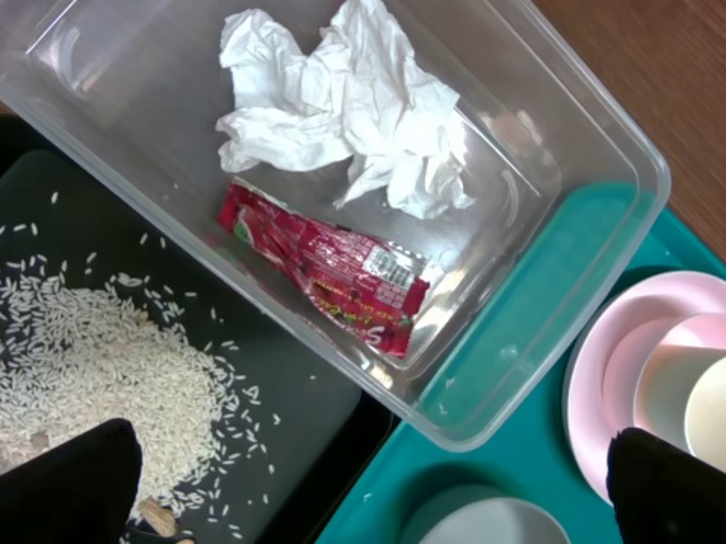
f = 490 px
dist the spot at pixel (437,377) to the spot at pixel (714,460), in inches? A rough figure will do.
7

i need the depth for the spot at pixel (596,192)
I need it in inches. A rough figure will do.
12

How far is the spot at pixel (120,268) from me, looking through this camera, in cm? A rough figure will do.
29

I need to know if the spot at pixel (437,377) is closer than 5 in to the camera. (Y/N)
N

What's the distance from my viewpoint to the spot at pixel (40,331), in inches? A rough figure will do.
11

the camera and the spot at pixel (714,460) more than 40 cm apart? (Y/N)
N

